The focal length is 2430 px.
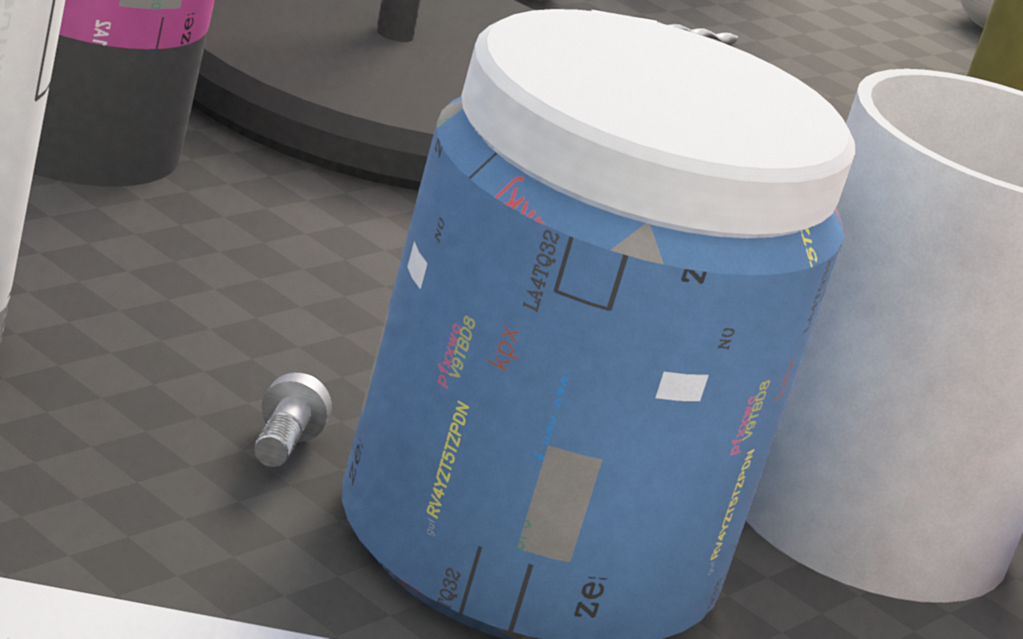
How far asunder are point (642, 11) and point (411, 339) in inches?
16.99

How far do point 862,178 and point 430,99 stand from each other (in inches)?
8.17

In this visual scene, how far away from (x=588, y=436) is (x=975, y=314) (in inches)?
4.07

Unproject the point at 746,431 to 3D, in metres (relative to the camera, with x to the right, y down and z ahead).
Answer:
(0.047, 0.022, 0.486)

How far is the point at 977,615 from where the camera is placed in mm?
559

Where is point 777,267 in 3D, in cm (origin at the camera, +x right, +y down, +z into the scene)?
(5.1, -1.0, 46.6)

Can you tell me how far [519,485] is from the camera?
1.569 ft

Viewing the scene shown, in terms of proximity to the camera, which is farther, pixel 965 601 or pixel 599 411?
pixel 965 601

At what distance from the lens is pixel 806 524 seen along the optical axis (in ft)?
1.82

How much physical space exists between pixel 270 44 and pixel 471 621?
27.2 cm

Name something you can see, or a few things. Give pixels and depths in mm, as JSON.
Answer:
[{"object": "jar", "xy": [595, 327], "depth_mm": 462}, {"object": "mug", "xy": [913, 354], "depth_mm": 532}]

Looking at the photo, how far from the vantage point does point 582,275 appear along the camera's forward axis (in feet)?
1.50

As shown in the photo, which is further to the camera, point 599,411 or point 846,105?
point 846,105

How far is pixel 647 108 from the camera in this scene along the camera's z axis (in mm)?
470

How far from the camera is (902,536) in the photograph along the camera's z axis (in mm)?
549

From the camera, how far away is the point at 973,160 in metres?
0.58

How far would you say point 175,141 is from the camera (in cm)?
65.7

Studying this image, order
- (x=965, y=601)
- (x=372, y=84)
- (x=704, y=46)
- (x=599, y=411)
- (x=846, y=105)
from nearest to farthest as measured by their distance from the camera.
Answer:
(x=599, y=411), (x=704, y=46), (x=965, y=601), (x=372, y=84), (x=846, y=105)
